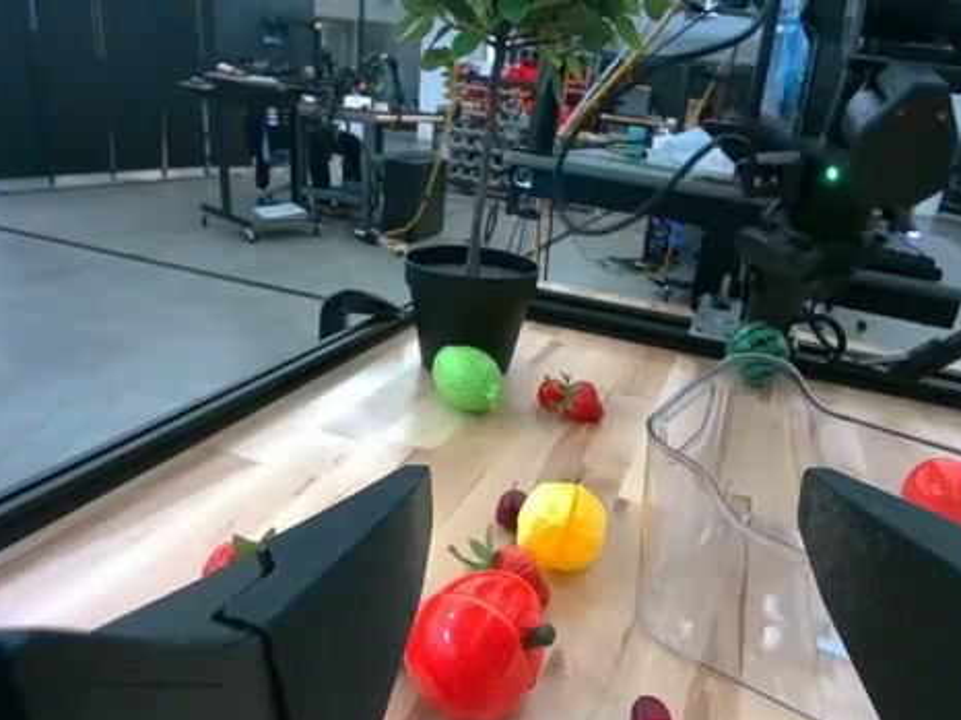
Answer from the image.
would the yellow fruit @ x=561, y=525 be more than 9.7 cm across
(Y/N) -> N.
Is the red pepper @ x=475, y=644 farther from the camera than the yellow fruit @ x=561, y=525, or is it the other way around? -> The yellow fruit.
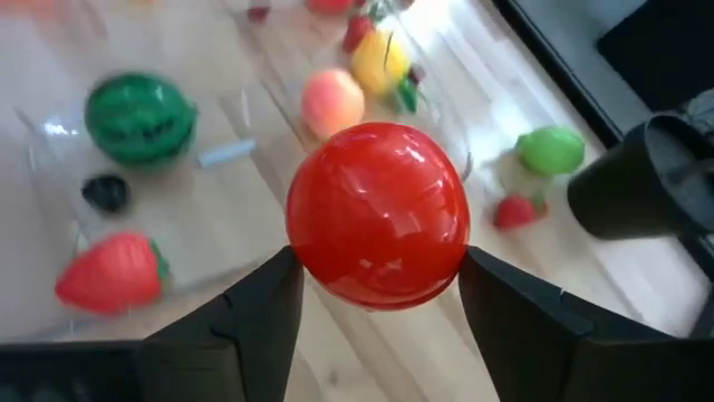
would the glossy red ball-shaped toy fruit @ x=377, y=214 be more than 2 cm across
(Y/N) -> Y.
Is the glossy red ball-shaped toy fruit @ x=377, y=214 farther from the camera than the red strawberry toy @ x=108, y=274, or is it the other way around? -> The red strawberry toy.
